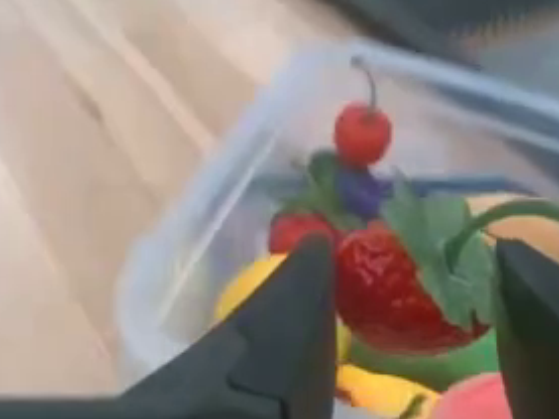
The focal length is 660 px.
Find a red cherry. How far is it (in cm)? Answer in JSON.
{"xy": [362, 125], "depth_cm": 27.4}
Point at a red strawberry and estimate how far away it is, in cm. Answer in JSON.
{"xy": [388, 311], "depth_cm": 10.0}
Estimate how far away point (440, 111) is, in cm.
28.3
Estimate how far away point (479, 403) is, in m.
0.173
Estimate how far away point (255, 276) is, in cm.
20.8
